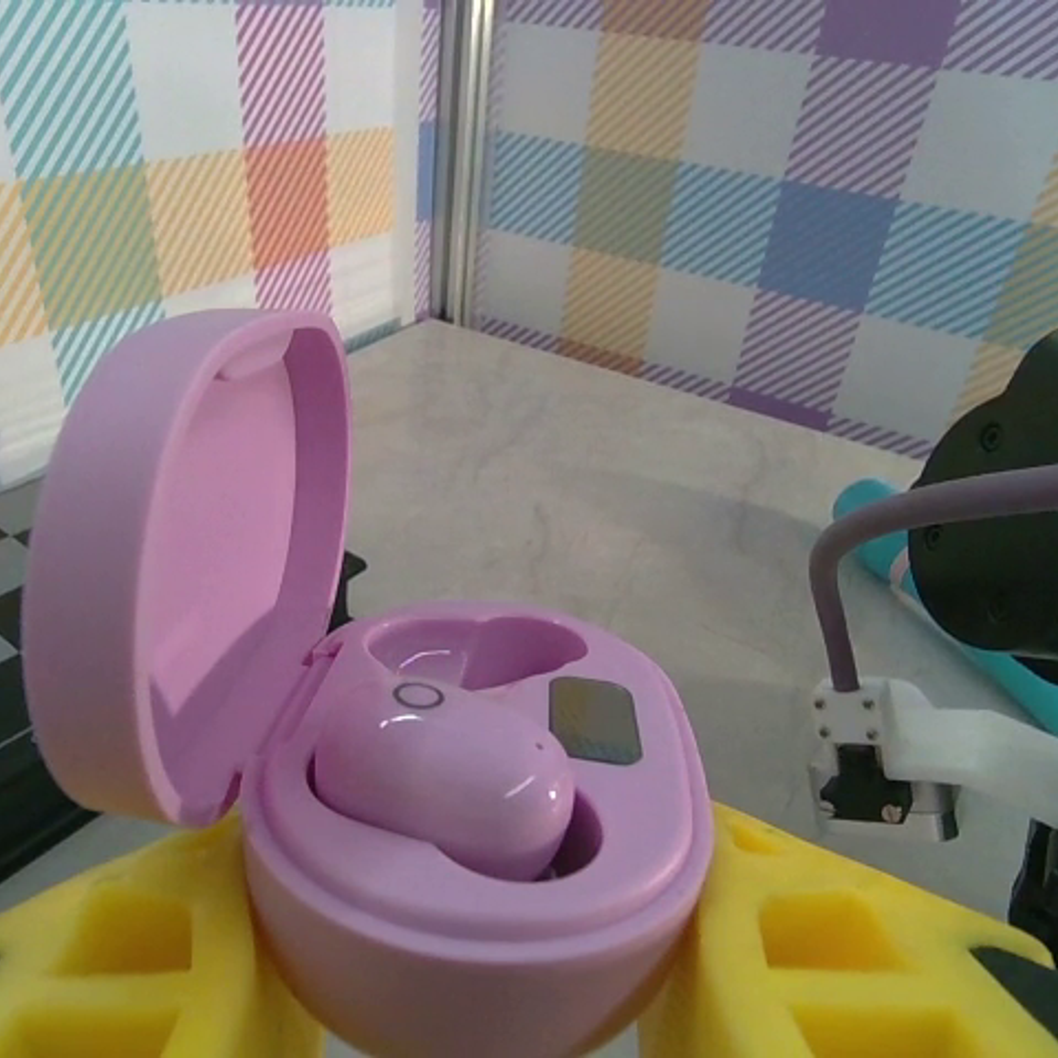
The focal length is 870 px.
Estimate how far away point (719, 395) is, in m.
0.787
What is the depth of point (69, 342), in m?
0.542
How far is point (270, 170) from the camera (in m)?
0.637
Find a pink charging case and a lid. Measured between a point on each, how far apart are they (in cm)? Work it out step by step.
Pink charging case: at (184, 673), depth ≈ 7.9 cm
Lid: at (192, 501), depth ≈ 8.0 cm
Gap in the image plane ≈ 1.6 cm
Depth gap = 8.0 - 7.9 = 0.1 cm
Straight-line distance = sqrt(gap in the image plane^2 + depth gap^2) = sqrt(1.6^2 + 0.1^2) = 1.6 cm
